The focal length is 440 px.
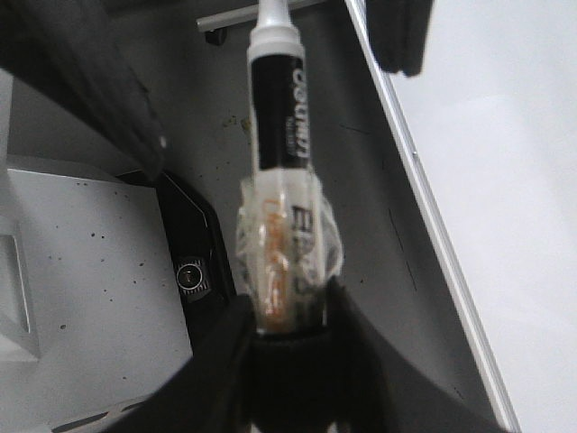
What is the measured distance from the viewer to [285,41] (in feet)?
0.380

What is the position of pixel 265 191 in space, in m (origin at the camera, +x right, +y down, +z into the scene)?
(-0.007, -0.004, 0.112)

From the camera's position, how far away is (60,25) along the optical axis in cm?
8.7

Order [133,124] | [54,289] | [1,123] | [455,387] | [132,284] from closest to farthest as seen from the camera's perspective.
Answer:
1. [133,124]
2. [1,123]
3. [54,289]
4. [132,284]
5. [455,387]

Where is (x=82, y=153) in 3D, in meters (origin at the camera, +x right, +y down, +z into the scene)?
(-0.451, -0.114, 0.960)

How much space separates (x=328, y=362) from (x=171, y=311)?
0.693 m

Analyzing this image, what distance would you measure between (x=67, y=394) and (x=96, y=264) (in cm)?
16.4

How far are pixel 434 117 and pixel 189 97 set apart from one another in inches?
29.08

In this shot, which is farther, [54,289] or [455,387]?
[455,387]

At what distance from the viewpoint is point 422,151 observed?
370 millimetres

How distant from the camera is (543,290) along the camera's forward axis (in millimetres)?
303

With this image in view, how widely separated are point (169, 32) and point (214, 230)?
47.4cm

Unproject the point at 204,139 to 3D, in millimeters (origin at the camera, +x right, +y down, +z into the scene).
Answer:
(-194, -149, 978)

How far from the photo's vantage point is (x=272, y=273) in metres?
0.108

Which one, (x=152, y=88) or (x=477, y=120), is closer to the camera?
(x=477, y=120)

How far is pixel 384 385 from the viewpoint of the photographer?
71mm

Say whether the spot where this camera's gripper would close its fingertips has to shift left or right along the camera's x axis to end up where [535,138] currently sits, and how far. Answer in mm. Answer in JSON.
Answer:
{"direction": "right", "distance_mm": 163}

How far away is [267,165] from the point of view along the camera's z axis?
0.369 ft

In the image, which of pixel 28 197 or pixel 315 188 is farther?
pixel 28 197

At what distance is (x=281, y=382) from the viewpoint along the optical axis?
0.088 meters

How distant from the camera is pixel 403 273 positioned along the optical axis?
0.938 m

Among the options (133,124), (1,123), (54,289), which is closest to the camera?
(133,124)

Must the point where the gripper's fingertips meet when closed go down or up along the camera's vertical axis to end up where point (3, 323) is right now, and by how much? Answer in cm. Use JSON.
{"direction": "down", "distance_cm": 7.5}

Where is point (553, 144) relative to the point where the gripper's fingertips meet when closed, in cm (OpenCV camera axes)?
(17.0, -7.2, 17.3)

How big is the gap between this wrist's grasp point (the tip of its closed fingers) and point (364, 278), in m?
0.843

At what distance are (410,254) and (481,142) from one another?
641 millimetres

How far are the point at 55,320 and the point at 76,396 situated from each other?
0.283 ft
